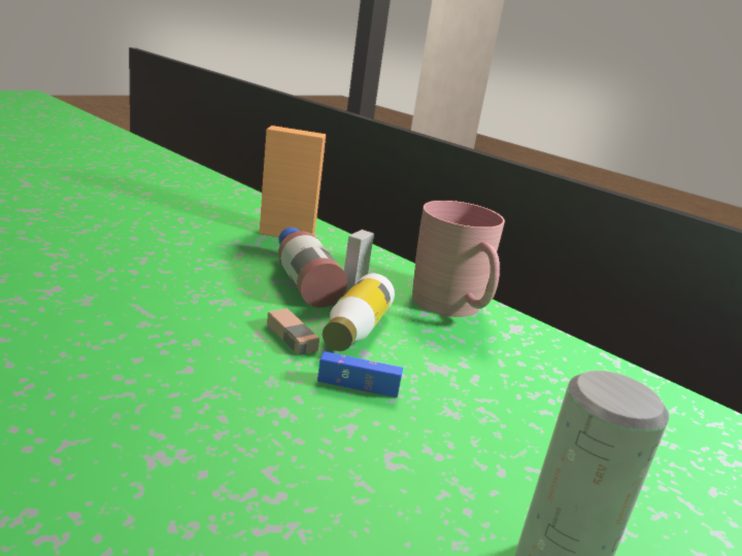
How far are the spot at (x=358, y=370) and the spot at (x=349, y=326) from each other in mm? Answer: 54
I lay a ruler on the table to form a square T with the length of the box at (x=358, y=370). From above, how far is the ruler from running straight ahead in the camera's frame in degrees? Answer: 9
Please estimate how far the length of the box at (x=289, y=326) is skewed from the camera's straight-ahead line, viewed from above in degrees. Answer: 39
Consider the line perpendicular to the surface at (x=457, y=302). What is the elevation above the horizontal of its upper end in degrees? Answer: 4
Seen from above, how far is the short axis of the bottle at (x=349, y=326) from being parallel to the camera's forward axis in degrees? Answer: 72
